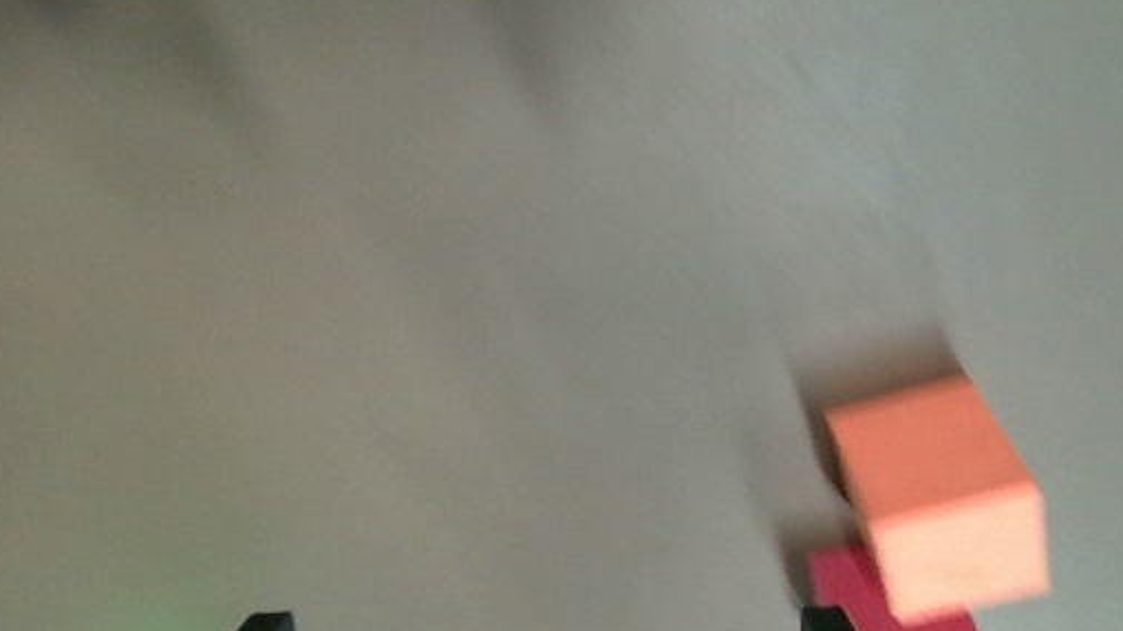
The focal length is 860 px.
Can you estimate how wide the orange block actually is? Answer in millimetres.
About 59 millimetres, judging by the image.
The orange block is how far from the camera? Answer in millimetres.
Maybe 304 millimetres.
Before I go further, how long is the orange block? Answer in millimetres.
Estimated 88 millimetres.
